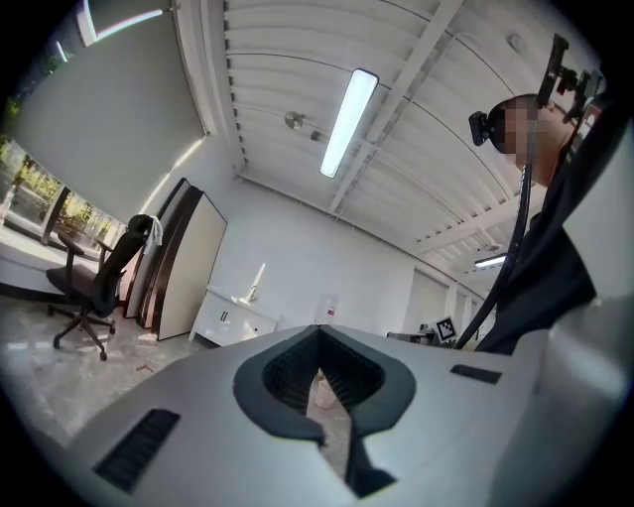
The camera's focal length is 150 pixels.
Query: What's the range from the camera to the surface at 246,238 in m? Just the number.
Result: 2.54
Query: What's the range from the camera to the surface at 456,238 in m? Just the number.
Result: 1.98
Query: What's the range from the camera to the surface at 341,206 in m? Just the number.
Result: 2.84
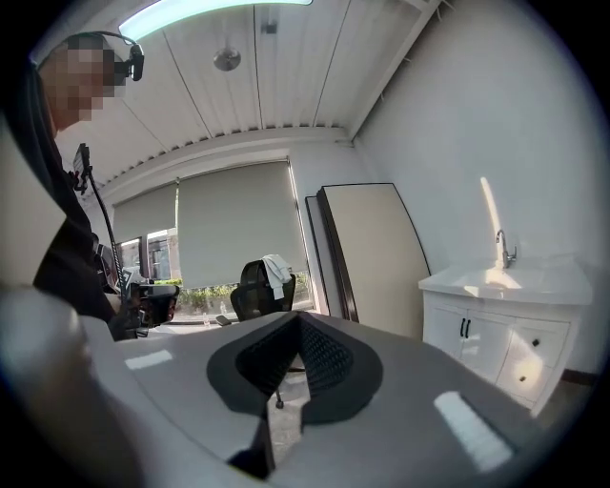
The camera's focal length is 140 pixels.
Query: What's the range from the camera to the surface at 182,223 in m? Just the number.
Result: 1.75
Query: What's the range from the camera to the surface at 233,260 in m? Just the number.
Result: 1.79
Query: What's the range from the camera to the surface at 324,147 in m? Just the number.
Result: 2.02
